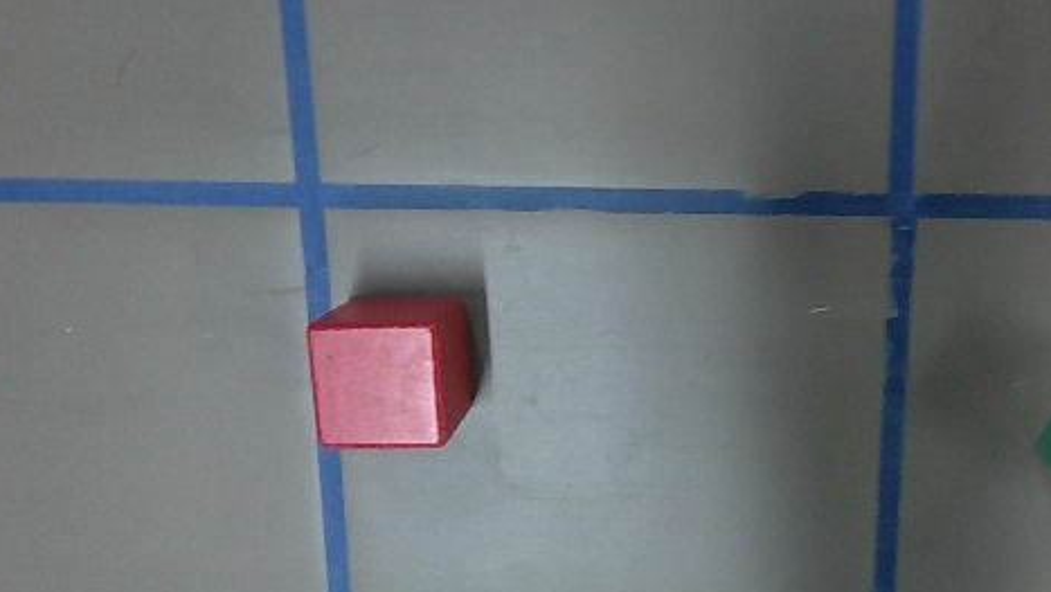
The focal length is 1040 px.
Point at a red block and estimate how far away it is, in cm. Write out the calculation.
Pixel: (390, 361)
Endpoints: (311, 372), (471, 372)
Size in the image = 471 - 311 = 160 px
Actual size ≈ 6.3 cm
Distance = focal length × actual size / size in the image = 1040 × 6.3 / 160 = 41.0 cm
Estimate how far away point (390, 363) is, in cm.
38.2
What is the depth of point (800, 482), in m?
0.446
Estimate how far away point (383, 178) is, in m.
0.418
